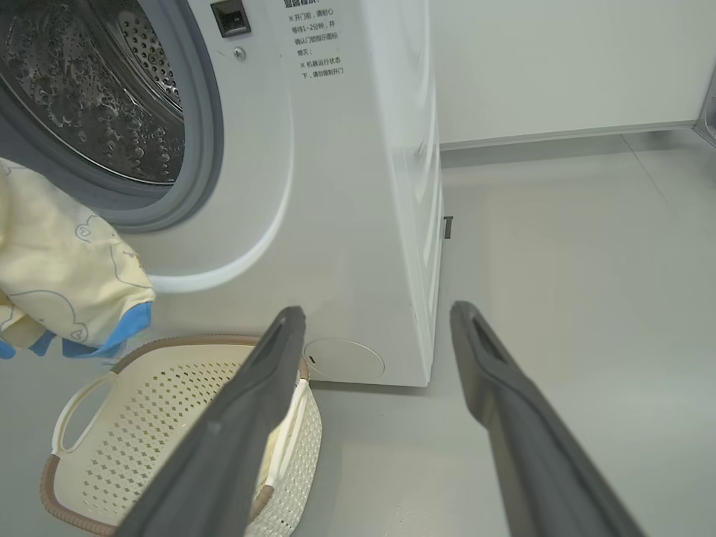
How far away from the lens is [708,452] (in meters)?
0.38

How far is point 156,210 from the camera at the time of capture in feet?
1.26

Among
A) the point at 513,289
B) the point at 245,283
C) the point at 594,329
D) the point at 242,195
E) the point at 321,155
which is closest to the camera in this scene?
the point at 321,155

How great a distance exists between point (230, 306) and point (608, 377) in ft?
1.60

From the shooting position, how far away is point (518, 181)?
0.84 meters

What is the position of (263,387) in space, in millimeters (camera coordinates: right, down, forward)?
(-19, 24, 76)

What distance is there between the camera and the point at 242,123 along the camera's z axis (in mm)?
295

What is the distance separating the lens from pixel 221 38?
0.829 feet

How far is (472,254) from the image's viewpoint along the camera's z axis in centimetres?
69.5

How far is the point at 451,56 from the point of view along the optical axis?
770 mm

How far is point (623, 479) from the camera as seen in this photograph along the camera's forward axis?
0.38 m

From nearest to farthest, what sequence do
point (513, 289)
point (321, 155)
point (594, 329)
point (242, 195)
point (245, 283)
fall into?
1. point (321, 155)
2. point (242, 195)
3. point (245, 283)
4. point (594, 329)
5. point (513, 289)

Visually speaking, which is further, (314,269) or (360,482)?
(360,482)

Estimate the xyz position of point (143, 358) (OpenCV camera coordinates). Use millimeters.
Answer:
(-284, 119, 501)

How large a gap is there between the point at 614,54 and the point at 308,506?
0.96m

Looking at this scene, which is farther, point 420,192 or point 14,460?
point 14,460

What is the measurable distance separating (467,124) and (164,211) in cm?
71.9

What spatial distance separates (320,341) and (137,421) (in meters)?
0.27

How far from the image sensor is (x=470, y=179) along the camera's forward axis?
2.921 ft

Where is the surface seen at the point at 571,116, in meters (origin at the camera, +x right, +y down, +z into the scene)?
(0.484, -0.345, 0.805)

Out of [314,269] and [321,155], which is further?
[314,269]

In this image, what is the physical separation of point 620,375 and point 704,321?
0.16m

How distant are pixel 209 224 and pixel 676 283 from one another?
67.1 cm
